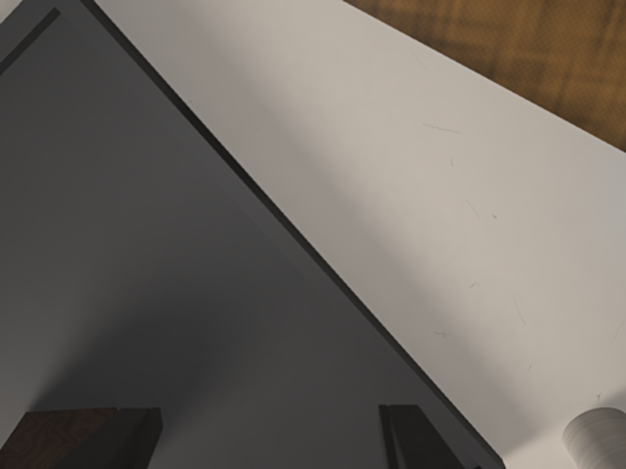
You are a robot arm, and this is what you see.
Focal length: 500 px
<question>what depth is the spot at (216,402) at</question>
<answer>0.233 m</answer>
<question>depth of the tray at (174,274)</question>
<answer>0.205 m</answer>
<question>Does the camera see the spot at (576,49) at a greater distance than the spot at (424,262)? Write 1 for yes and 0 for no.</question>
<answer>0</answer>
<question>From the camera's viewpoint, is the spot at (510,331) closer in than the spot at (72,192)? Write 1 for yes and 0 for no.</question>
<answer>0</answer>
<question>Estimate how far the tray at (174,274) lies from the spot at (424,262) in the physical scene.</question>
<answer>0.104 m</answer>
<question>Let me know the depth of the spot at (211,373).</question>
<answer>0.226 m</answer>
